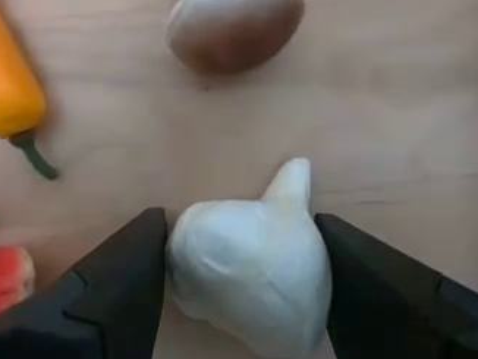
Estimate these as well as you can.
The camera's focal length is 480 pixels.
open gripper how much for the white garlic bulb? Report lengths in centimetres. About 3.2 centimetres
